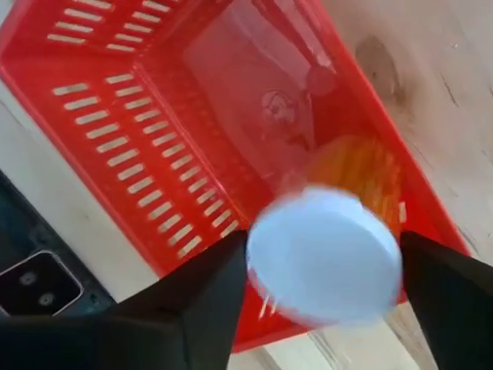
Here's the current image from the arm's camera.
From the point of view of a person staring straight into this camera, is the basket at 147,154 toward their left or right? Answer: right
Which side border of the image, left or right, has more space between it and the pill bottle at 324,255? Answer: left
